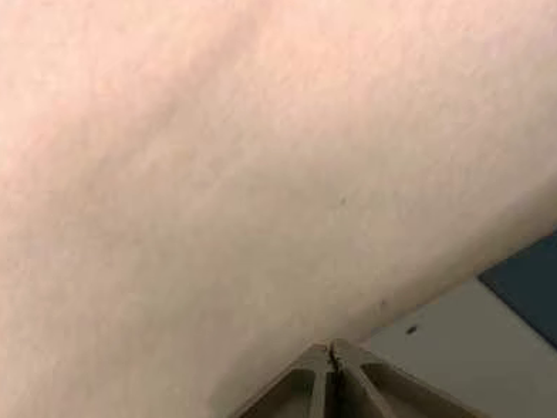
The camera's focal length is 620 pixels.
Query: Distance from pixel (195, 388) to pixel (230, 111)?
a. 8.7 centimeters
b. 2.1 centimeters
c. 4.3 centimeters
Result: a. 8.7 centimeters
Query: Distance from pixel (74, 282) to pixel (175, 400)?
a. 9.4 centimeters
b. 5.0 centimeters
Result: b. 5.0 centimeters
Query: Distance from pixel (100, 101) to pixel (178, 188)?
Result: 3.1 centimeters
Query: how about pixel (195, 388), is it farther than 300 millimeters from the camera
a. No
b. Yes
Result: a. No
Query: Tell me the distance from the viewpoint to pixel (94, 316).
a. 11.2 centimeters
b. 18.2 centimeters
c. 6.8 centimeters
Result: b. 18.2 centimeters
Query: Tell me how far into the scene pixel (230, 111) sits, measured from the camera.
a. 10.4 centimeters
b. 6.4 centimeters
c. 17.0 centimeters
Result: c. 17.0 centimeters
